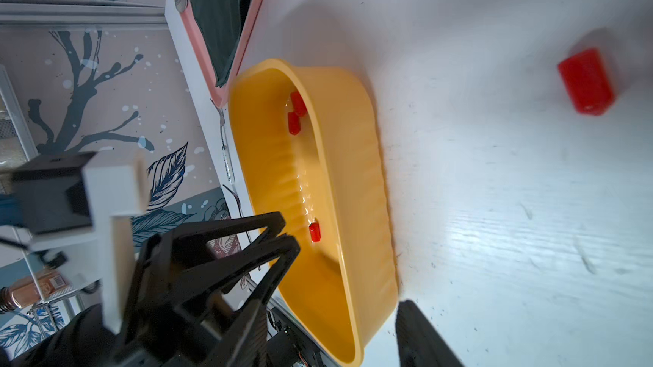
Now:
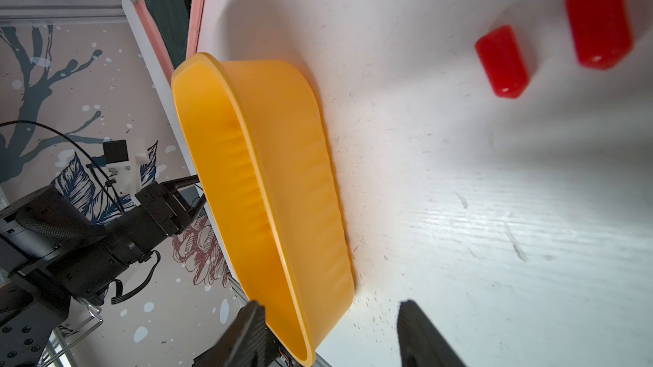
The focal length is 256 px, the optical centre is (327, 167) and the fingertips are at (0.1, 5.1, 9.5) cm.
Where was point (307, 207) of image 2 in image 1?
[362, 210]
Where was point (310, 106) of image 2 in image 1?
[368, 113]
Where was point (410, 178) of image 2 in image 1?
[470, 187]
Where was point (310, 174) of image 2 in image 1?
[364, 176]
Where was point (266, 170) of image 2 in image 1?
[331, 168]
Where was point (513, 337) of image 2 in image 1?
[574, 350]
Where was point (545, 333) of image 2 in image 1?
[613, 347]
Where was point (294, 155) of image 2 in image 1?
[354, 159]
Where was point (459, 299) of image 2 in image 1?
[515, 309]
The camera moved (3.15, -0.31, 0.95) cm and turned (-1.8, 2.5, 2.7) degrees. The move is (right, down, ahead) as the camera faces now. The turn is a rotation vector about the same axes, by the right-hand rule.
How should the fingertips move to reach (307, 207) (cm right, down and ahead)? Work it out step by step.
Same point in image 1: (362, 210)
Lens distortion: small
Without the rotation = (362, 210) rotated by (1.8, -2.5, -2.7) degrees = (352, 200)
Disparity in x = 352 - 307 = 45 px
Pixels from centre = 352 - 327 = 25 px
Depth = (focal length * move right - pixels from centre * move ahead) / disparity = (256 * 3.15 - 25 * 0.95) / 45 = (806.4 - 23.75) / 45 = 782.65 / 45 = 17.4 cm
Right of the camera: about -1.4 cm
Down from the camera: about 2.5 cm
Offset = (right, down, depth) - fingertips = (-1.4, 2.5, 17.4) - (0.1, 5.1, 9.5) = (-1.5, -2.6, 7.9) cm
Between the fingers? no
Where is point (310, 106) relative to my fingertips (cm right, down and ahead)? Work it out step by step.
Same point in image 1: (368, 113)
Lens distortion: small
Without the rotation = (368, 113) rotated by (1.8, -2.5, -2.7) degrees = (354, 103)
Disparity in x = 354 - 310 = 44 px
Pixels from centre = 354 - 327 = 27 px
Depth = (focal length * move right - pixels from centre * move ahead) / disparity = (256 * 3.15 - 27 * 0.95) / 44 = (806.4 - 25.65) / 44 = 780.75 / 44 = 17.7 cm
Right of the camera: about -1.1 cm
Down from the camera: about -4.0 cm
Offset = (right, down, depth) - fingertips = (-1.1, -4.0, 17.7) - (0.1, 5.1, 9.5) = (-1.2, -9.1, 8.2) cm
Between the fingers? no
